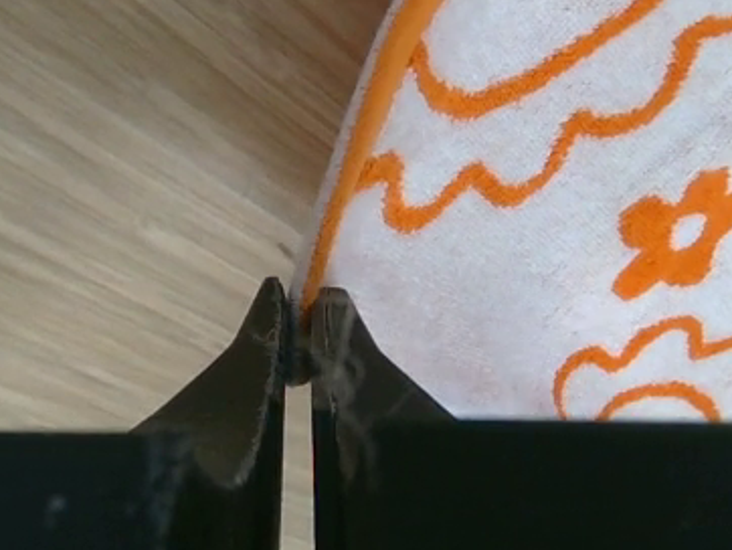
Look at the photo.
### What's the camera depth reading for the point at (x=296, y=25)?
about 17.2 cm

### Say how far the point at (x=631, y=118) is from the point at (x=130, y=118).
about 13.3 cm

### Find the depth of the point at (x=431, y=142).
about 19.8 cm

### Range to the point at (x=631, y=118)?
about 21.7 cm

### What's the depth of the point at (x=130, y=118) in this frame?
about 17.2 cm

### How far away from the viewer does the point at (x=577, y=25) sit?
about 19.3 cm

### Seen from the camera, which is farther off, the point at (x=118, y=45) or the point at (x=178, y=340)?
the point at (x=178, y=340)

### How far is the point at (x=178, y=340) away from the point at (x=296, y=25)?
about 9.1 cm

